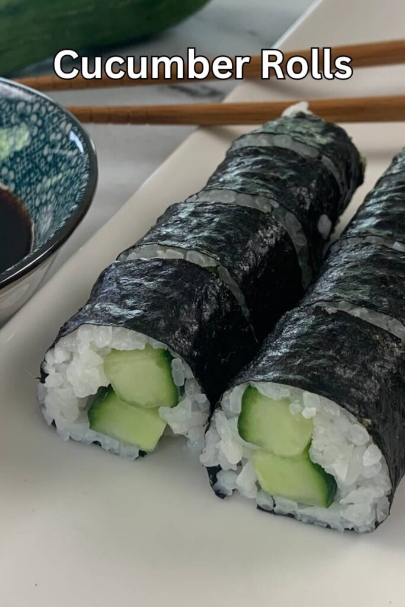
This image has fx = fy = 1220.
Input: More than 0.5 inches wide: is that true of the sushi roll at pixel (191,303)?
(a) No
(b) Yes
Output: (b) Yes
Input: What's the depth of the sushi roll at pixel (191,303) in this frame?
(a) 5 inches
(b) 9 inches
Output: (b) 9 inches
